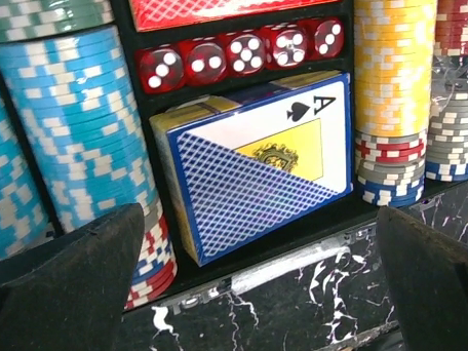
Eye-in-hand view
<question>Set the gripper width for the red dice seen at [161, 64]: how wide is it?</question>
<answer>Around 17 mm, I'd say.</answer>
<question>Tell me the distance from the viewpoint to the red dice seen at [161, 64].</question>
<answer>Approximately 157 mm.</answer>
